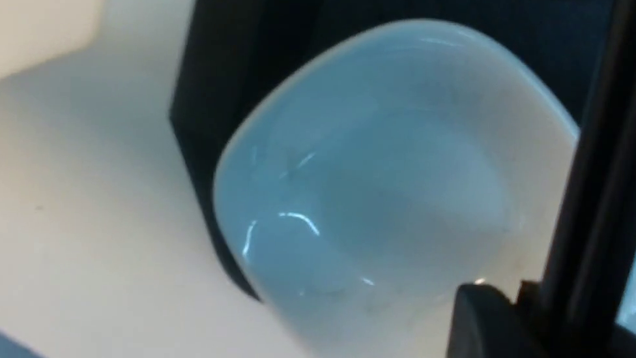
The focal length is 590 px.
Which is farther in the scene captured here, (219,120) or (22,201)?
(22,201)

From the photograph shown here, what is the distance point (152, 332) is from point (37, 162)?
10.5cm

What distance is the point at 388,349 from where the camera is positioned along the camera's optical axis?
24.0 cm

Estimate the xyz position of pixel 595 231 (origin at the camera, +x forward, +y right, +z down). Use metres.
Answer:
(0.089, 0.040, 0.008)

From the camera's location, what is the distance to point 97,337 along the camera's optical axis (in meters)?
0.319

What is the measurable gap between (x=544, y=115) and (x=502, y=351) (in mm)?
127

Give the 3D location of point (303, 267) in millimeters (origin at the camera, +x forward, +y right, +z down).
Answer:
(250, -6, 37)

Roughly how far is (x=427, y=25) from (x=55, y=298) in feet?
0.815

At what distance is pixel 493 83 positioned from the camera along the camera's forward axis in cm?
19.8

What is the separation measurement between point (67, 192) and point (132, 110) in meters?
0.064

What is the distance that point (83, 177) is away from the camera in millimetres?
287

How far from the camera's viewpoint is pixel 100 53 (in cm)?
26.0

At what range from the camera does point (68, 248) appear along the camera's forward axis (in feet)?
1.004

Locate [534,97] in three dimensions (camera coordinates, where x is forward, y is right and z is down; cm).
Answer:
(19.5, 7.0, -2.6)

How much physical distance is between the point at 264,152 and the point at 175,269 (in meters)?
0.087

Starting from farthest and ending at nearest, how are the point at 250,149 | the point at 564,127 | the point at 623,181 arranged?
the point at 250,149 > the point at 564,127 > the point at 623,181

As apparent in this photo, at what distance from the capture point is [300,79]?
217 mm

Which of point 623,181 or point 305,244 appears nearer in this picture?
point 623,181

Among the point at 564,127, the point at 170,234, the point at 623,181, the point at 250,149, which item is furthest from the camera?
the point at 170,234

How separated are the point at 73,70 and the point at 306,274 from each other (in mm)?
142

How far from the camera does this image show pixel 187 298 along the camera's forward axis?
287 millimetres

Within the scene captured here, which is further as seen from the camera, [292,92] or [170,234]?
[170,234]

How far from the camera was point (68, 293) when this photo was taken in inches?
12.44
